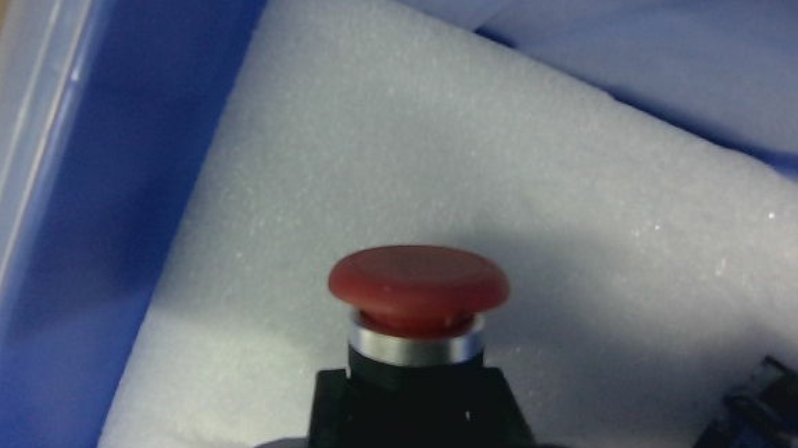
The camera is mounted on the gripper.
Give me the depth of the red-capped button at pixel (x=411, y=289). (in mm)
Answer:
136 mm
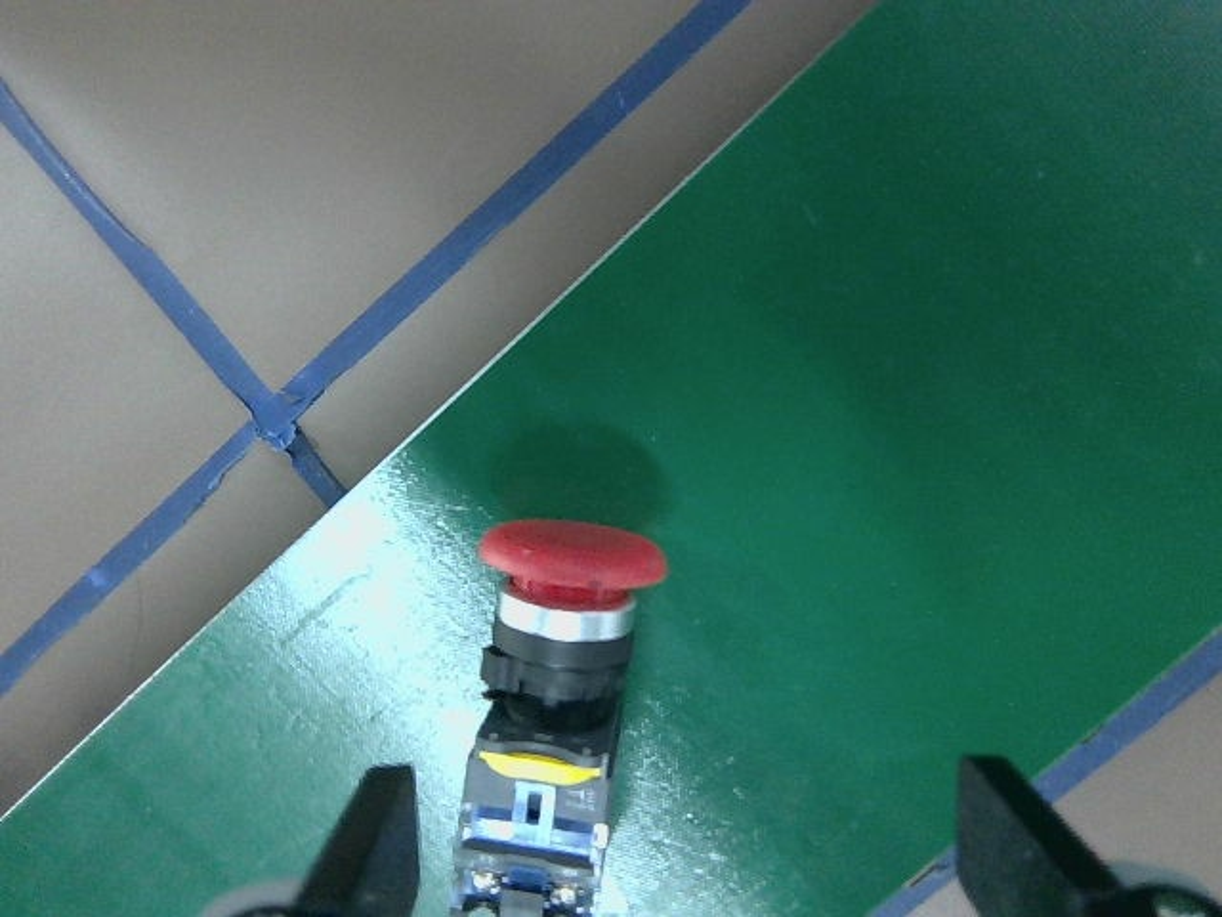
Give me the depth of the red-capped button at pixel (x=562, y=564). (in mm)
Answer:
184 mm
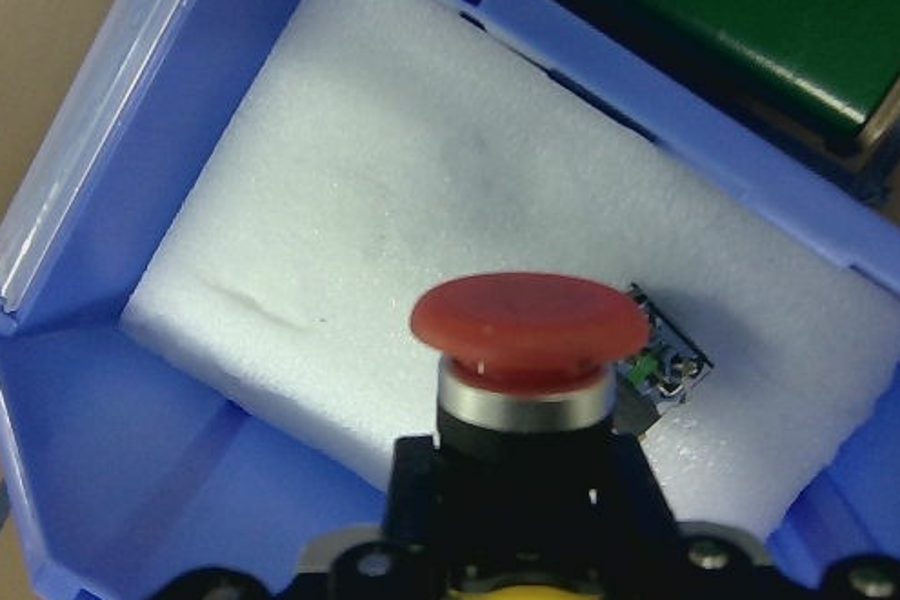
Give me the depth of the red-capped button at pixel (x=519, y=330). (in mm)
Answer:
144 mm
